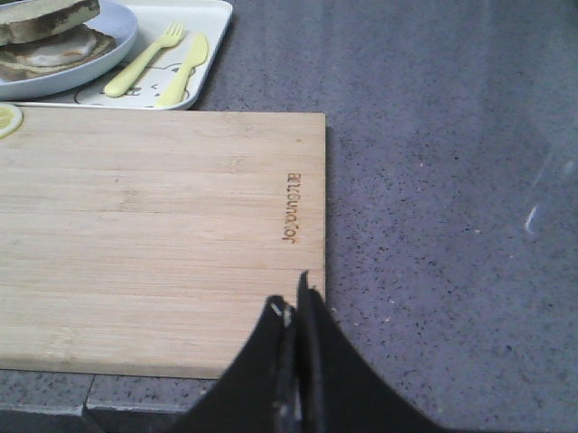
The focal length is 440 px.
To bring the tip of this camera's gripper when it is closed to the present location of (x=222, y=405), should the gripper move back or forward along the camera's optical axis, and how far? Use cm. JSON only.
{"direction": "back", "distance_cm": 4.8}

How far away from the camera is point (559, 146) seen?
15.29 inches

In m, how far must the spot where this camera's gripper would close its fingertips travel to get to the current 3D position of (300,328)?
0.023

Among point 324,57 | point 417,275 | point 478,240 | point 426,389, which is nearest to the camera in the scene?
point 426,389

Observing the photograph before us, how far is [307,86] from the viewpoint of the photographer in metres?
0.468

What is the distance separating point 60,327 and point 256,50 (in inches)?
15.00

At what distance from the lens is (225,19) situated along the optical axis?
570mm

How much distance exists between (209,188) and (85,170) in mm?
101

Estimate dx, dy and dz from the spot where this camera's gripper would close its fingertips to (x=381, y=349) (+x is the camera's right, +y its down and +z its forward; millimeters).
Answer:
(52, 51, 140)

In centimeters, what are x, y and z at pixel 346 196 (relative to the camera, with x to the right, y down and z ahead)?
(4.7, -0.8, 34.7)

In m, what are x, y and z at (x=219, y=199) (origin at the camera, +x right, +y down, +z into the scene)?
(-0.048, -0.005, 0.323)

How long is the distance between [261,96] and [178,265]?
23.1 centimetres

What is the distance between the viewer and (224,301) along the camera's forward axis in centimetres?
26.2

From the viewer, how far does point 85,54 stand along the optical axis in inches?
17.57

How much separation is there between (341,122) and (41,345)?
29.9 cm

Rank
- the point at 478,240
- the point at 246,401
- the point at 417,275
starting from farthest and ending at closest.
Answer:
the point at 478,240 → the point at 417,275 → the point at 246,401

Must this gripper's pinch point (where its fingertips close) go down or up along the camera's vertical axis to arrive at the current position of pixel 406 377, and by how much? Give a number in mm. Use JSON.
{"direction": "down", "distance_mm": 62}

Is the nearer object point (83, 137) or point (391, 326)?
point (391, 326)

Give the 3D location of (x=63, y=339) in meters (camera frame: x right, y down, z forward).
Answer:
(-0.123, 0.074, 0.247)

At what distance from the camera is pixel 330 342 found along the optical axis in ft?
0.287

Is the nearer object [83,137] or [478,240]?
[478,240]

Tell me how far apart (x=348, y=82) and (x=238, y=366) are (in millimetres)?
429

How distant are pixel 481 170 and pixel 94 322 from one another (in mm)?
306

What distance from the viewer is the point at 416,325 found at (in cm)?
26.7

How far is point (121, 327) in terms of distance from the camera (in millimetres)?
252

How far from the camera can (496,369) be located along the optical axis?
24.7cm

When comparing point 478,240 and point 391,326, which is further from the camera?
point 478,240
